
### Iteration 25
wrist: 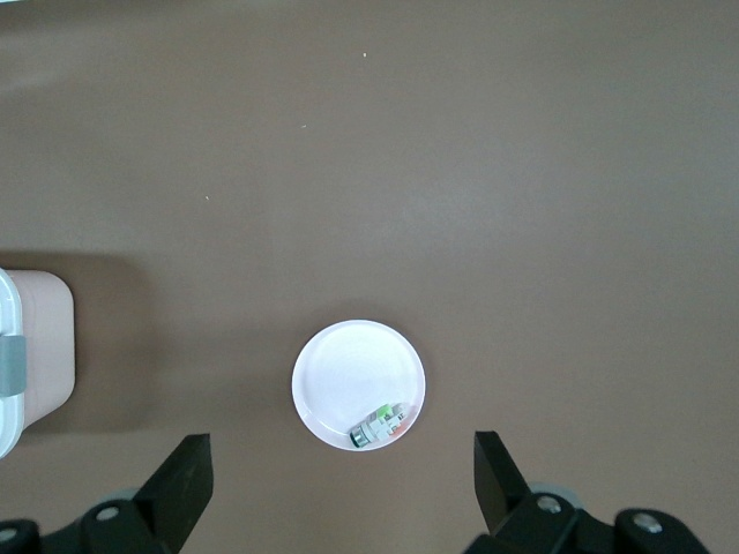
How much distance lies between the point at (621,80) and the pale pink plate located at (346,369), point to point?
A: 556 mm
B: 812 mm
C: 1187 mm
A
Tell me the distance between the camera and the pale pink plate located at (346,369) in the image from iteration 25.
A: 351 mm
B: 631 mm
B
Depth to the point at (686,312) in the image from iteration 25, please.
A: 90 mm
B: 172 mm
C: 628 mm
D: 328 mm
C

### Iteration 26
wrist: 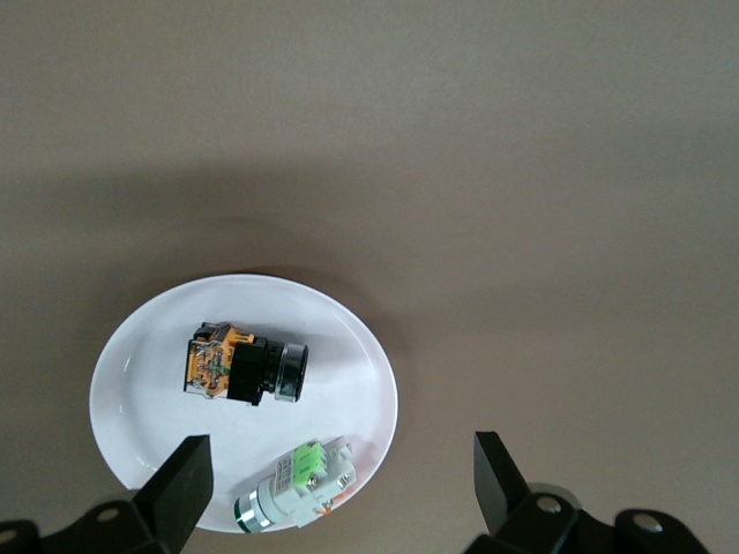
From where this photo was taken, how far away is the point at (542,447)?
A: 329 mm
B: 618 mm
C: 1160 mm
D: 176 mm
A
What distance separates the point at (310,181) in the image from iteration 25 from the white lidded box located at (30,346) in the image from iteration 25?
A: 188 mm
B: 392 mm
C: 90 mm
B
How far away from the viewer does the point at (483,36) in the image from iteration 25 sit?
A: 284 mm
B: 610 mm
B
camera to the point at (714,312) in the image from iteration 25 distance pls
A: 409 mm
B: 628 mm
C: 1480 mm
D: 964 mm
B
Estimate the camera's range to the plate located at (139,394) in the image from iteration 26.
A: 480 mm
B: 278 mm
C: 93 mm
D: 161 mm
B
